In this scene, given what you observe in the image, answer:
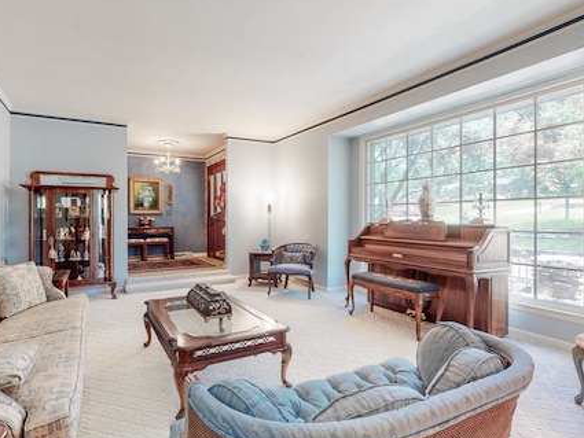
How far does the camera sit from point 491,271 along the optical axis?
3.22 m

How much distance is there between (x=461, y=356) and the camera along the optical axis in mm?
1164

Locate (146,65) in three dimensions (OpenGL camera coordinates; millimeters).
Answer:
(-1443, 1508, -3046)

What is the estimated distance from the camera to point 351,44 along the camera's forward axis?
9.58 feet

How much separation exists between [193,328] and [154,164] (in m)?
6.44

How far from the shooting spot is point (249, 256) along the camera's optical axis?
5480 mm

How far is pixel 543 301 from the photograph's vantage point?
3.36 metres

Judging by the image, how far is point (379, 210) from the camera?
4.95m

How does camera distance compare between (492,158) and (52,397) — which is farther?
(492,158)

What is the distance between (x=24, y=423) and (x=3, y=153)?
4136 mm

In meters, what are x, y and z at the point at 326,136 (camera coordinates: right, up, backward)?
(0.48, 1.25, -5.06)

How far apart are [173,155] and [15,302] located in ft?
19.2

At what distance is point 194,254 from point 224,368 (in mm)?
5941

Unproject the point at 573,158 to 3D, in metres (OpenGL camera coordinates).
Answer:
(2.41, 0.53, -3.15)

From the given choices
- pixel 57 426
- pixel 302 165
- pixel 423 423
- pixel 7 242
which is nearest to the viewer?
pixel 423 423

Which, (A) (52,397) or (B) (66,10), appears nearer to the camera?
(A) (52,397)

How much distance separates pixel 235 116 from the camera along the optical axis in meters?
4.73

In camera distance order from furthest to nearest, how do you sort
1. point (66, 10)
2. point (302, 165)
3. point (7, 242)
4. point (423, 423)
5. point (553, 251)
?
point (302, 165)
point (7, 242)
point (553, 251)
point (66, 10)
point (423, 423)

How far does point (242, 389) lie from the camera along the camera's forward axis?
0.89 metres

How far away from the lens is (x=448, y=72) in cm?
351

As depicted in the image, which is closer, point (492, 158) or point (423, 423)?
point (423, 423)

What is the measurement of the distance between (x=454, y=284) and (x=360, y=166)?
7.27ft

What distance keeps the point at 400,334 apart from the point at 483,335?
209 cm
